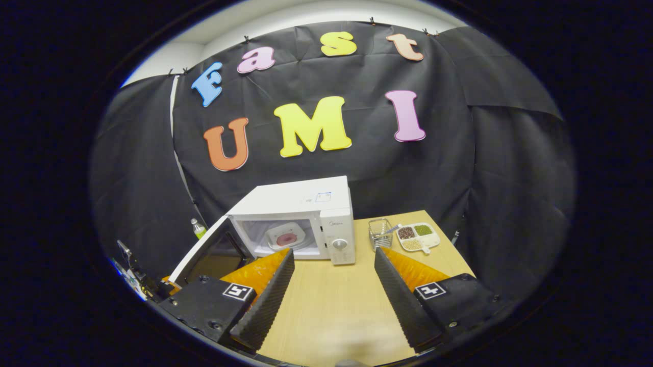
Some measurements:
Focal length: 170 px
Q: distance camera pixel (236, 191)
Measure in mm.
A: 824 millimetres
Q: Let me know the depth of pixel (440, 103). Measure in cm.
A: 59.5 centimetres
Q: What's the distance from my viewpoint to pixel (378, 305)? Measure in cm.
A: 31.7 centimetres
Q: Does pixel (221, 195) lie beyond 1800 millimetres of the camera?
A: No
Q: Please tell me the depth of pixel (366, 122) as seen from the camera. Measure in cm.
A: 71.6 centimetres
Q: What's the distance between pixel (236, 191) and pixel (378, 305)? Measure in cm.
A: 89.5 centimetres
